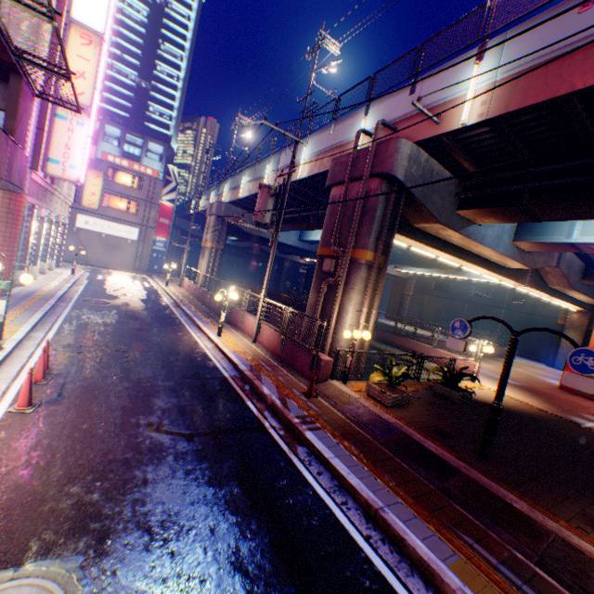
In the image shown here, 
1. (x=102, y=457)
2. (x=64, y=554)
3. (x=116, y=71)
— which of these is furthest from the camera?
(x=116, y=71)

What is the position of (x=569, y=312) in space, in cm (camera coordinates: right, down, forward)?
(2706, 152, 2950)

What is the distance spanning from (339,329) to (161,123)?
66.5 meters

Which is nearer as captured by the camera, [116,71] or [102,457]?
[102,457]

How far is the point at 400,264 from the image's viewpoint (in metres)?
35.8

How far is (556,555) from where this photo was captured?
4.68 meters

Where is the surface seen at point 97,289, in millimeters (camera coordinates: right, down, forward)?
(-13741, -545, 20500)

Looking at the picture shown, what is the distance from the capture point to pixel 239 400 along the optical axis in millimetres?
8375

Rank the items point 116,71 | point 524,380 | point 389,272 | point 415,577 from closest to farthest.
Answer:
point 415,577 → point 524,380 → point 389,272 → point 116,71

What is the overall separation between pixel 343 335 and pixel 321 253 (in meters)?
4.33

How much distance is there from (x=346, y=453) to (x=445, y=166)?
468 inches

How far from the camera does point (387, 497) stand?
5363mm

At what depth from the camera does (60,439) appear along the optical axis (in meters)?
5.29

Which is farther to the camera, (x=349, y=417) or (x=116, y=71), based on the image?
(x=116, y=71)

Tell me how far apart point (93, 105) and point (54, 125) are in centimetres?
200

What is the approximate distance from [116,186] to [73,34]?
23842 millimetres

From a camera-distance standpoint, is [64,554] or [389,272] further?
[389,272]

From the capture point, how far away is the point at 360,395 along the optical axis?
31.9ft

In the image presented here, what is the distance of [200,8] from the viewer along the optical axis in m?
59.8

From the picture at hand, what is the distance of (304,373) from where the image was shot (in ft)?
35.4

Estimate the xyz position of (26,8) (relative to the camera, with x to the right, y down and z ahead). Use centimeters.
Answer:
(-492, -525, 541)

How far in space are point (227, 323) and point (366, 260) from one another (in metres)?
9.46

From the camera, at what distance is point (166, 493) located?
4.63 metres
